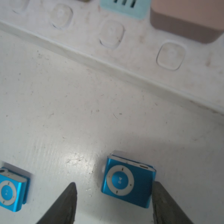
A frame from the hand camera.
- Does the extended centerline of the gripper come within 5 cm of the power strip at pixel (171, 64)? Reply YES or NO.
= NO
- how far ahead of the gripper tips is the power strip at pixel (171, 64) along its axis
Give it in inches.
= 0.9
